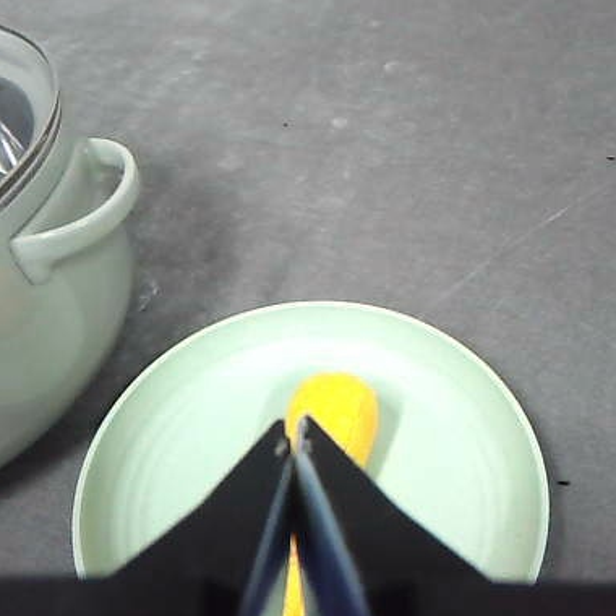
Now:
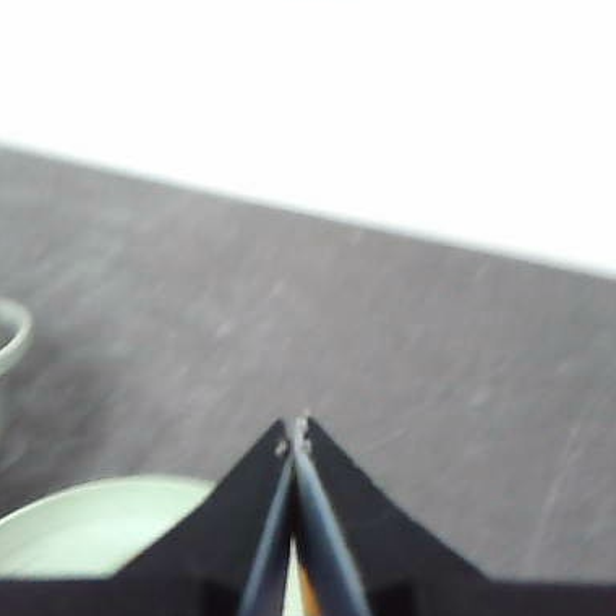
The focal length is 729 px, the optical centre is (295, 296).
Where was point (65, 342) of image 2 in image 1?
[174, 163]
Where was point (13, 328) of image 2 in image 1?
[119, 166]
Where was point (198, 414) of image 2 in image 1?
[328, 223]
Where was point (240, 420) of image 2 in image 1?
[375, 224]
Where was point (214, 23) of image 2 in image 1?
out of view
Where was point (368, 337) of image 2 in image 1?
[506, 106]
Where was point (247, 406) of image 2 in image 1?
[380, 207]
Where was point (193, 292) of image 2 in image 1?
[297, 84]
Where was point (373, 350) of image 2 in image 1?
[514, 120]
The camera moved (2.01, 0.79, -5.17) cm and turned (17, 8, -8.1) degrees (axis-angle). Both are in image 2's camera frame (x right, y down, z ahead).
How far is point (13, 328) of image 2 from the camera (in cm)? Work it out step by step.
Same point in image 1: (119, 166)
Lens distortion: small
Without the rotation = (119, 166) rotated by (-17, -8, 8.1) degrees = (15, 351)
Parallax in y = 351 - 328 = 23 px
Pixels from centre = 351 - 296 = 55 px
Depth = (focal length × move down - pixels from centre × move ahead) / parallax = (729 × 0.79 - 55 × (-5.17)) / 23 = (575.91 - (-284.35)) / 23 = 860.26 / 23 = 37.4 cm
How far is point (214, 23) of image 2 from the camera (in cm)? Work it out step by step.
Same point in image 1: out of view, so can't triangulate
Depth by eye ≈ 76.5 cm
